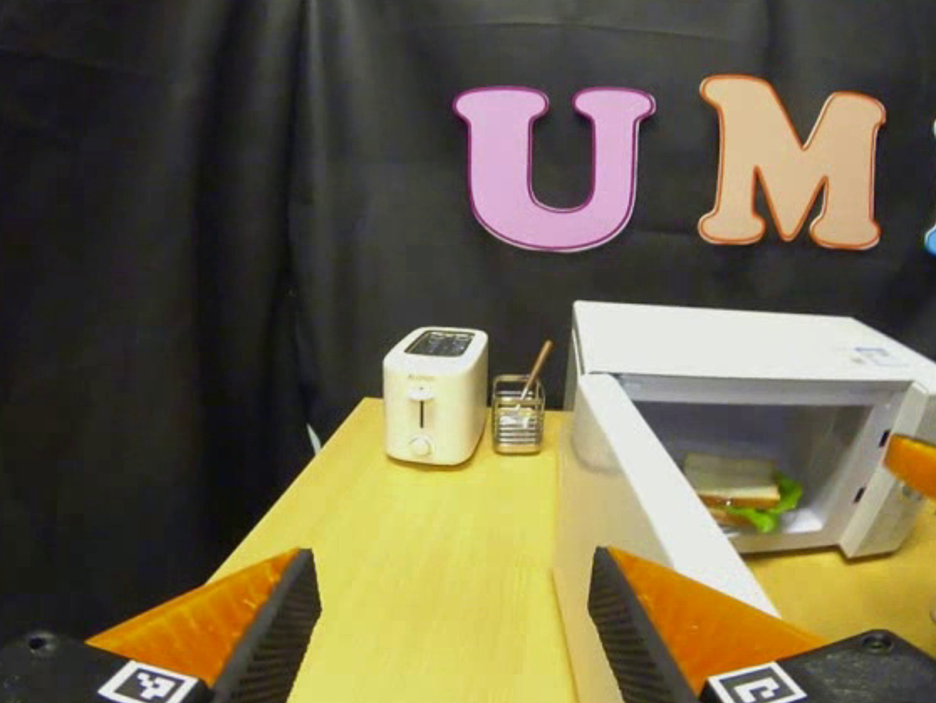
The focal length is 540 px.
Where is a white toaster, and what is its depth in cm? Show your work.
Location: (440, 356)
Edge pixels: (383, 396), (487, 396)
Size in pixels = 487 − 383 = 104 px
Actual size ≈ 13.4 cm
Distance from the camera = focal length × actual size ÷ size in pixels = 540 × 13.4 ÷ 104 = 69.6 cm
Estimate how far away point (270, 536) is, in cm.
51.8
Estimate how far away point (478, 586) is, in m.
0.459
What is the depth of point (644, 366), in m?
0.432
